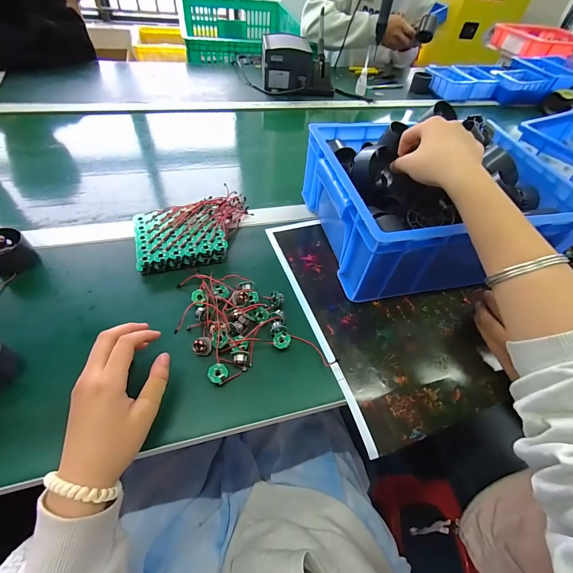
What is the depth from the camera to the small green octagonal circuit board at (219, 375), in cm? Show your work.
Edges: (217, 362), (217, 385)
Real size across the line of sight ≈ 2.5 cm
Size in the image = 385 - 362 = 23 px
Focal length ≈ 300 px
Depth = focal length × real size / size in the image = 300 × 2.5 / 23 = 32.6 cm
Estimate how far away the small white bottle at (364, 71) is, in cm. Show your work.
Edges: (370, 45), (359, 96)
Real size across the line of sight ≈ 14.8 cm
Size in the image = √((370 - 359)² + (96 - 45)²) = 52 px
Depth = focal length × real size / size in the image = 300 × 14.8 / 52 = 85.4 cm
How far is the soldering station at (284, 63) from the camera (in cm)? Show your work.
Edges: (287, 33), (287, 91)
Real size across the line of sight ≈ 16.0 cm
Size in the image = 91 - 33 = 58 px
Depth = focal length × real size / size in the image = 300 × 16.0 / 58 = 82.8 cm
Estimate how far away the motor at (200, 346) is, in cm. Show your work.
Edges: (202, 336), (202, 356)
Real size across the line of sight ≈ 2.3 cm
Size in the image = 356 - 336 = 20 px
Depth = focal length × real size / size in the image = 300 × 2.3 / 20 = 34.5 cm
